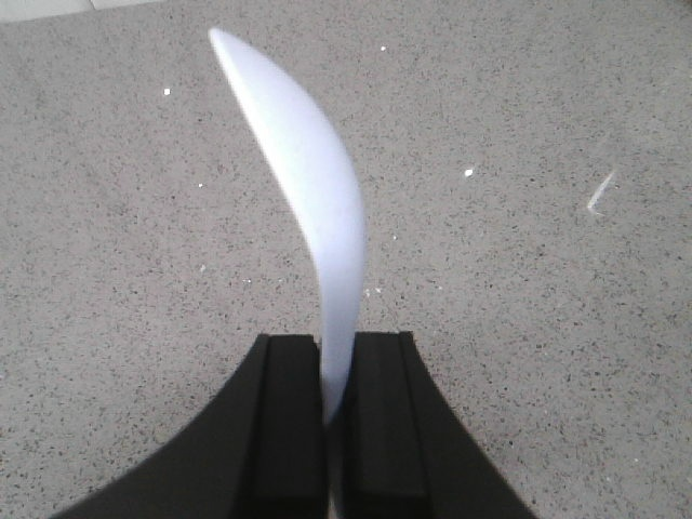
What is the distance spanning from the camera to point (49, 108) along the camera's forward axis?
0.48 meters

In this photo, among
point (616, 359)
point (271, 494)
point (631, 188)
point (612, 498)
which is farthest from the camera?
point (631, 188)

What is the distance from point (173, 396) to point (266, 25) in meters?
0.36

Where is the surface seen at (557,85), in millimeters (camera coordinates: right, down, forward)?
(198, -134, 473)

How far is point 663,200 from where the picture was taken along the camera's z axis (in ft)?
1.36

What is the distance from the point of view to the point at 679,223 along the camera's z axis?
40.4cm

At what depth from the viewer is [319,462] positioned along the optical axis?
8.0 cm

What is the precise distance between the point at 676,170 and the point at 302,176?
0.43 m

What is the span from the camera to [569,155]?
43.7cm

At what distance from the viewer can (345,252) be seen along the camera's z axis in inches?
3.91

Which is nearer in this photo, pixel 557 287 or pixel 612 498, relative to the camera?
pixel 612 498

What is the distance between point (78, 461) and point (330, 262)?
314mm

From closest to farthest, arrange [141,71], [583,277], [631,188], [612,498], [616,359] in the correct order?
[612,498]
[616,359]
[583,277]
[631,188]
[141,71]

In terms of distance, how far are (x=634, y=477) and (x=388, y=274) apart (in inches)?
7.65

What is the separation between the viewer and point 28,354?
1.209 feet

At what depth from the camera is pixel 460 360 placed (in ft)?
1.18

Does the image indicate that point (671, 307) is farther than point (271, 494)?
Yes

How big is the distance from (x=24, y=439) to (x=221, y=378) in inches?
4.98

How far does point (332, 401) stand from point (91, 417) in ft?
1.01

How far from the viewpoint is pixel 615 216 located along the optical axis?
0.41 meters

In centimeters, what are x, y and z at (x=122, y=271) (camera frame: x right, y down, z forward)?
(-15.4, 2.5, 39.7)

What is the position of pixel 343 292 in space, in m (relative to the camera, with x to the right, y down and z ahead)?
(0.002, 0.010, 0.098)
